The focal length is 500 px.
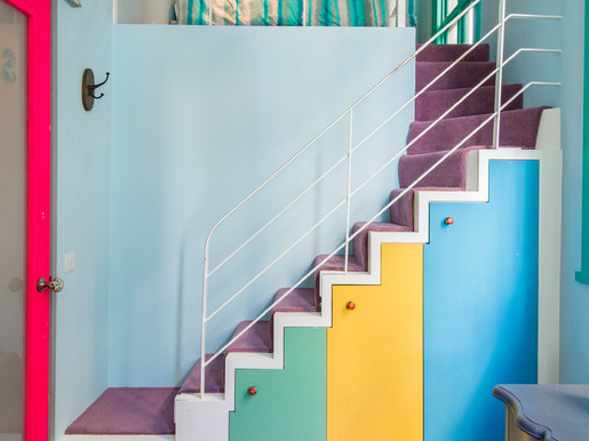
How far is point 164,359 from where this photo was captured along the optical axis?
2.87 metres

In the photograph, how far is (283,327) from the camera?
2.24m

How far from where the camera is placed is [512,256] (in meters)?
2.23

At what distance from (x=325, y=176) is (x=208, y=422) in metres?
1.40

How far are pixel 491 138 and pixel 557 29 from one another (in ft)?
1.98

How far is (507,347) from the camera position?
2250mm

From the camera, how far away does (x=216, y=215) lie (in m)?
2.89

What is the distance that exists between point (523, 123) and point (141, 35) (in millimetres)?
2091

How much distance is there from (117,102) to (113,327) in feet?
4.17

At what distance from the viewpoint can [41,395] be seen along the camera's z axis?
2137 millimetres

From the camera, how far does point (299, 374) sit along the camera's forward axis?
89.0 inches

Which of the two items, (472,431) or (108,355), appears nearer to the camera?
(472,431)

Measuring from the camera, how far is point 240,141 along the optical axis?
286 cm

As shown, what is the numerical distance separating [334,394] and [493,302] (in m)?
0.82

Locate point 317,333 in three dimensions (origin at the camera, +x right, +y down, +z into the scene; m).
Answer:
(0.10, 0.50, 2.25)

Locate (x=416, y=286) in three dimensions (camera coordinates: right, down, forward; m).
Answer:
(0.55, 0.29, 2.23)

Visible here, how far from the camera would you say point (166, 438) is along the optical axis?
91.4 inches

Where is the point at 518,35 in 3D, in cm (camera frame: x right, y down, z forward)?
(126, -104, 273)

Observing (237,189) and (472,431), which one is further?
(237,189)

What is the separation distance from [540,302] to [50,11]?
2490 mm
